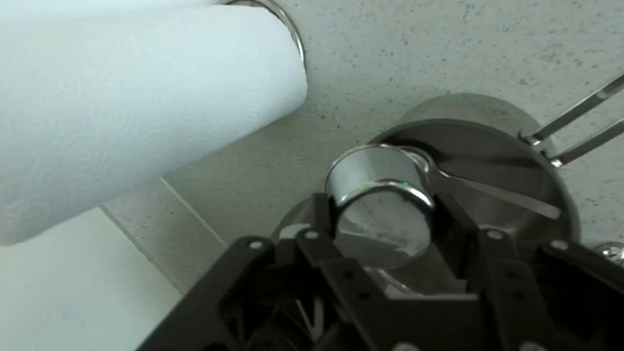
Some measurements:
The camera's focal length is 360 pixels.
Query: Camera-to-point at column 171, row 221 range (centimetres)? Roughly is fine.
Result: 59 cm
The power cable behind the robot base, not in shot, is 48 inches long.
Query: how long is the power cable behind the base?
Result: The power cable is 48 inches long.
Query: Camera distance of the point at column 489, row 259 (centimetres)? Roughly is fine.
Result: 10 cm
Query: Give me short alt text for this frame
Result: Gripper with metal cup above a pan
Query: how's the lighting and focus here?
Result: Dim and slightly soft
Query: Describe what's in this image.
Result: A black gripper holds a shiny metal cup-like object over a metal pan on a speckled light surface, with a white paper towel roll at the upper left.
